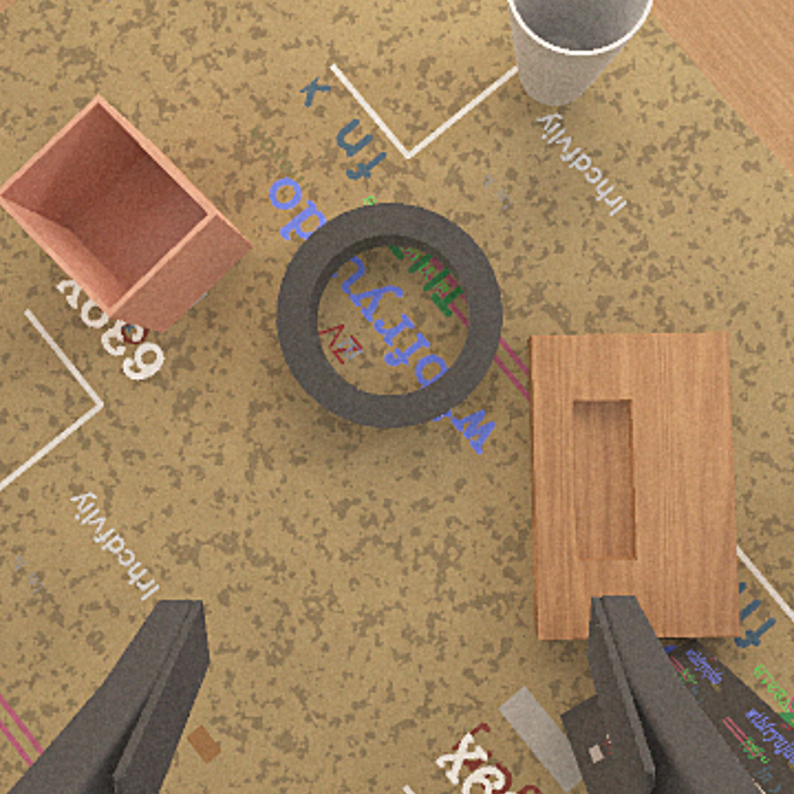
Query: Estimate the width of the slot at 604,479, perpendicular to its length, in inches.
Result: 1in
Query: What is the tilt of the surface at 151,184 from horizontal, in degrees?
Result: 0 deg
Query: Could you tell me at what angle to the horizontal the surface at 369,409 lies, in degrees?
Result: 0 deg
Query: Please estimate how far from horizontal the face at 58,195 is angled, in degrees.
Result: 90 deg
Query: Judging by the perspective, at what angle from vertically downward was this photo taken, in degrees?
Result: 4 deg
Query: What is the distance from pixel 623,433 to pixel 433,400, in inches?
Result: 4in
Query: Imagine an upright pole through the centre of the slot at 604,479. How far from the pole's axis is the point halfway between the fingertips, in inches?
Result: 3in
